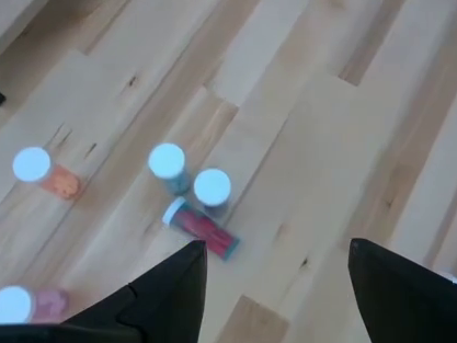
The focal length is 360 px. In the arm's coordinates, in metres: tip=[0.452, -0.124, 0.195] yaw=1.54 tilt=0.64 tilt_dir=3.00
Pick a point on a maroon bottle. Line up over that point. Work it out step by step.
Maroon bottle: pixel (201, 226)
Going straight down, the gripper lands at: (238, 283)
Error right in the image ~ -0.032 m
Error up in the image ~ 0.045 m
Image right, in the arm's axes = (cos(yaw), sin(yaw)) = (cos(1.54), sin(1.54)) = (0.031, 1.000)
Image up, in the arm's axes = (-sin(yaw), cos(yaw)) = (-1.000, 0.031)
Move = error right * image right + error up * image up = -0.032 * (0.031, 1.000) + 0.045 * (-1.000, 0.031) = (-0.046, -0.031) m
Goal = tip + move = (0.452, -0.124) + (-0.046, -0.031) = (0.406, -0.155) m
Length of the move = sqrt((-0.046)**2 + (-0.031)**2) = 0.055 m
Lined up already (within 0.02 m)? 0.055 >= 0.02, so no
